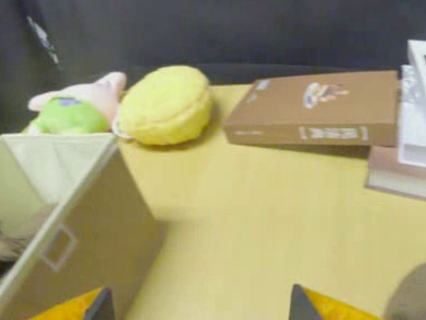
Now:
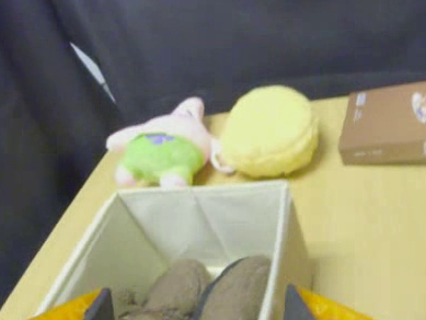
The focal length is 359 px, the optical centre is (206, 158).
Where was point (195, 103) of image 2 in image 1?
[117, 76]
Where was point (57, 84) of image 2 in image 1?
[5, 52]
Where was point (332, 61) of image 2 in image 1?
[261, 51]
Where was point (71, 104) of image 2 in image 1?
[18, 71]
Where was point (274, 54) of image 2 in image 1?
[205, 38]
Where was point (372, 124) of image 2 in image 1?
[262, 107]
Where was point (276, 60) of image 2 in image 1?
[207, 45]
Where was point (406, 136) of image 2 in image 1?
[286, 120]
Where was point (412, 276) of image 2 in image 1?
[253, 250]
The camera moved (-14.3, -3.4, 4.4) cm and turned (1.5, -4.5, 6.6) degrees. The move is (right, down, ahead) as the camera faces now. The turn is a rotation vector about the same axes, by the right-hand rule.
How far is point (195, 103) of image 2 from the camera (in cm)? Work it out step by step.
Match in image 1: (117, 76)
Lens distortion: too large to triangulate
Depth by eye: about 77.6 cm
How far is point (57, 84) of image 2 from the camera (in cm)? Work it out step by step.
Match in image 1: (5, 52)
Lens distortion: too large to triangulate
Depth by eye: about 90.3 cm
